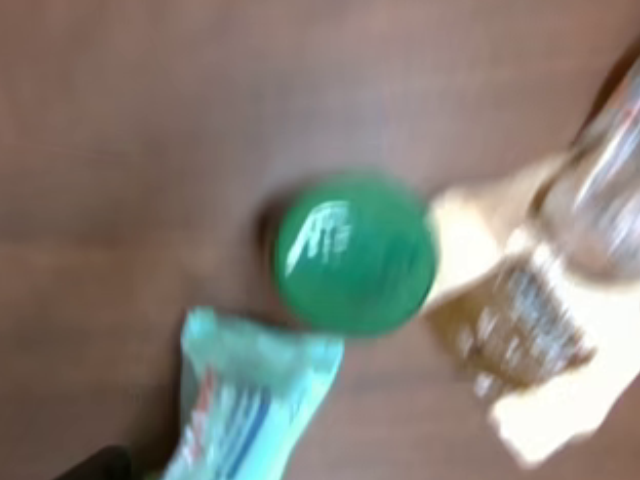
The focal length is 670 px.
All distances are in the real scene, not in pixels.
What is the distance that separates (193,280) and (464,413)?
160mm

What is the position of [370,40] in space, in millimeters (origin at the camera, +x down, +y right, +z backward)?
(-102, 26, -341)

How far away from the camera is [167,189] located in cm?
33.3

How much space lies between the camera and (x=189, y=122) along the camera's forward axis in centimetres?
33.2

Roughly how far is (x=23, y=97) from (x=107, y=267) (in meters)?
0.088

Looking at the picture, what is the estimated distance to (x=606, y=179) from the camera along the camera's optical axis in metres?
0.333

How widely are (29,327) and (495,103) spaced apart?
0.258 meters

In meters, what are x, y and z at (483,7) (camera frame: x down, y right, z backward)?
(-0.123, 0.087, -0.347)

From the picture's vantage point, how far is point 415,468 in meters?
0.353

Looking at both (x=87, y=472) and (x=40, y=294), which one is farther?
(x=40, y=294)

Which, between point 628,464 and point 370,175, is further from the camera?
point 628,464

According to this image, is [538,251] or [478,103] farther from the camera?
[478,103]

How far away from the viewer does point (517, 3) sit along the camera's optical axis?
0.349m

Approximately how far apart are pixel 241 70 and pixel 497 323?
0.181 metres

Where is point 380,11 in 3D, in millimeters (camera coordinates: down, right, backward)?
(-117, 32, -341)

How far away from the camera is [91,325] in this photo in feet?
1.086

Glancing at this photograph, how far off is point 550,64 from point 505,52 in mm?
27

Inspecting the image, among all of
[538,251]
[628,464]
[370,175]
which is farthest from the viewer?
[628,464]

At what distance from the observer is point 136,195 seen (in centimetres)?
33.1

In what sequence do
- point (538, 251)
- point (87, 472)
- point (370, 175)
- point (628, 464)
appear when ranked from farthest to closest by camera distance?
point (628, 464) > point (370, 175) > point (538, 251) > point (87, 472)

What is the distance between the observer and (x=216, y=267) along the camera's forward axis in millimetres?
336

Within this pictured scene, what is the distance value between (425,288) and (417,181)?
9.8cm

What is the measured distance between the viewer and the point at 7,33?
1.056ft
